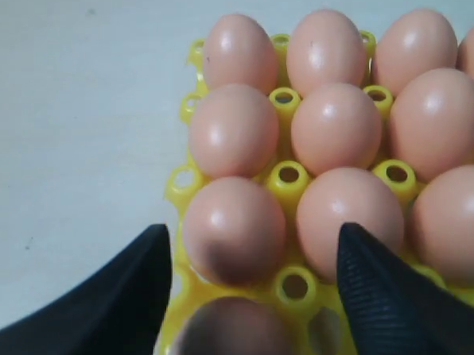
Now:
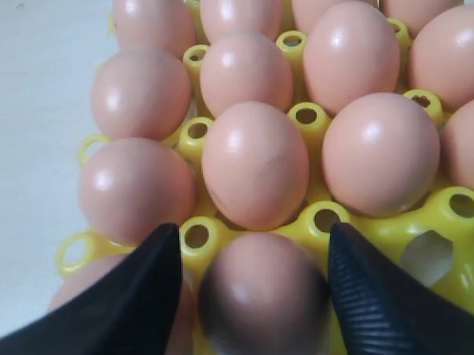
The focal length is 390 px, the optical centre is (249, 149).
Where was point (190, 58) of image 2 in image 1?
[275, 99]
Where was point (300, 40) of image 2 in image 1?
[384, 96]
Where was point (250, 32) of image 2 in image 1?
[348, 87]
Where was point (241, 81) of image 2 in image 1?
[340, 134]
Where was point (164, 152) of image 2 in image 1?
[265, 194]
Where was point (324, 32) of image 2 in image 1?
[421, 96]
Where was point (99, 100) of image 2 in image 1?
[201, 135]
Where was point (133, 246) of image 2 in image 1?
[228, 283]
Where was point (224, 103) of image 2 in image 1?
[318, 151]
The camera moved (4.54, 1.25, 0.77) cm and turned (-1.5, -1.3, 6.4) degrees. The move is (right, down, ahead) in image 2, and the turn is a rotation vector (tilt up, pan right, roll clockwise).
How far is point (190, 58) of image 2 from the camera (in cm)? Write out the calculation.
Match in image 1: (275, 99)
Lens distortion: small
With the camera's turn undone = (275, 99) rotated by (1.5, 1.3, -6.4) degrees = (278, 85)
Disparity in x = 278 - 190 = 88 px
Pixels from centre = 278 - 249 = 29 px
Depth = (focal length × move right - pixels from centre × move ahead) / disparity = (390 × 4.54 - 29 × 0.77) / 88 = (1770.6 - 22.33) / 88 = 1748.27 / 88 = 19.9 cm
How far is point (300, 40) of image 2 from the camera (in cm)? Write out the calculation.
Match in image 1: (384, 96)
Lens distortion: small
With the camera's turn undone = (384, 96) rotated by (1.5, 1.3, -6.4) degrees = (387, 70)
Disparity in x = 387 - 300 = 87 px
Pixels from centre = 387 - 249 = 138 px
Depth = (focal length × move right - pixels from centre × move ahead) / disparity = (390 × 4.54 - 138 × 0.77) / 87 = (1770.6 - 106.26) / 87 = 1664.34 / 87 = 19.1 cm
